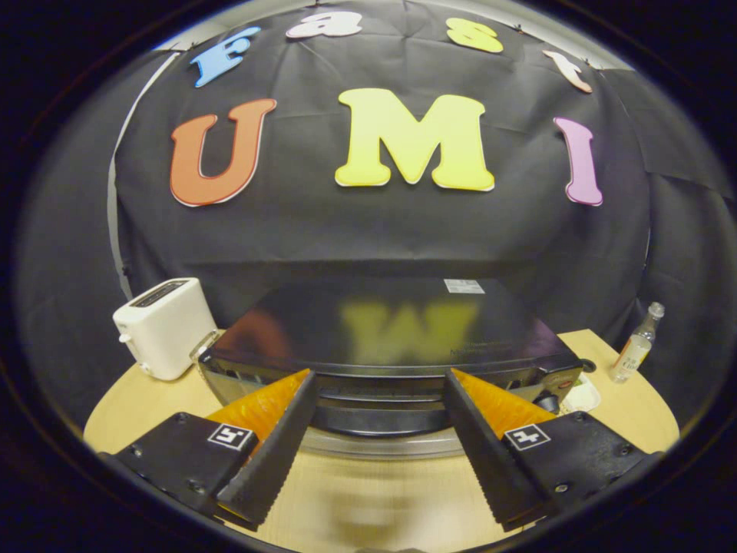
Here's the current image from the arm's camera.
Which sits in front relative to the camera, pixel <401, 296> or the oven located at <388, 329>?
The oven located at <388, 329>.
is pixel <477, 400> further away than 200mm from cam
Nope.
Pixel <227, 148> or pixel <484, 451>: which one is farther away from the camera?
Pixel <227, 148>.
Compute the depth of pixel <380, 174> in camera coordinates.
477mm.
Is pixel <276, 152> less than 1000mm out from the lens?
Yep.
